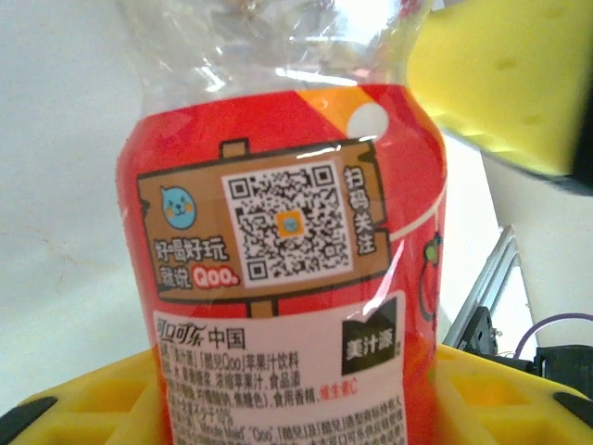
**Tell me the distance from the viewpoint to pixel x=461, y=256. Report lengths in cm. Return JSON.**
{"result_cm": 43.1}

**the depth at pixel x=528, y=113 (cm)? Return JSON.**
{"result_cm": 10.1}

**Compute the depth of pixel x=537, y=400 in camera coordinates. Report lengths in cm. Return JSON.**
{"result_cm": 6.1}

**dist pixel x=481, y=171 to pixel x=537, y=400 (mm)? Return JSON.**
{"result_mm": 514}

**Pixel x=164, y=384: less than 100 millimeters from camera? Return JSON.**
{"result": true}

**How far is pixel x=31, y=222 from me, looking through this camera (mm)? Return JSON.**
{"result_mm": 134}

